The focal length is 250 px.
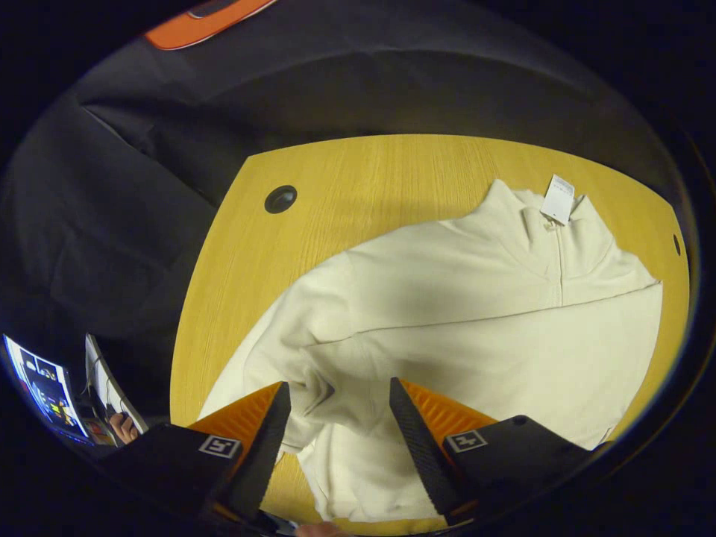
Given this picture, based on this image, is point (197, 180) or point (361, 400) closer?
point (361, 400)

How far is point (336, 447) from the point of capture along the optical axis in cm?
17.6

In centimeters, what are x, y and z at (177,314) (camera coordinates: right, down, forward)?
(-67.5, 19.4, 69.5)

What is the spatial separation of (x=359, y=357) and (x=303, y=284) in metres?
0.10

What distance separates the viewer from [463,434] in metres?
0.07

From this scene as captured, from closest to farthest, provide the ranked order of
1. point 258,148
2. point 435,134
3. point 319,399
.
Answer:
point 319,399, point 435,134, point 258,148

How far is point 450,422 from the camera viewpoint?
3.27 inches

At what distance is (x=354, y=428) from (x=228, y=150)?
586mm

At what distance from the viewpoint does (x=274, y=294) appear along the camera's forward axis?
282 mm

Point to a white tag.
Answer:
[559,198]

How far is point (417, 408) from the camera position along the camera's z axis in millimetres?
102

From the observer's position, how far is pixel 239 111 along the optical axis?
0.29 m

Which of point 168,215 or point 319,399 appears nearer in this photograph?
point 319,399

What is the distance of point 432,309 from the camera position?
22.0 cm

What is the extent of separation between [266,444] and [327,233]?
27.0cm

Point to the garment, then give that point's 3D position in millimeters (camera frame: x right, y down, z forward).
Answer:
(456, 313), at (96, 48, 213)

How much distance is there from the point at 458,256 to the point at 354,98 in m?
0.30

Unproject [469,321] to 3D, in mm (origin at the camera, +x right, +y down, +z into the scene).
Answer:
(108, 57, 207)

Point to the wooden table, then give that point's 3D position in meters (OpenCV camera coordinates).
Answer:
[336,186], at (-0.030, -0.137, 0.333)

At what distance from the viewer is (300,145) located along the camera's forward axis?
398 mm
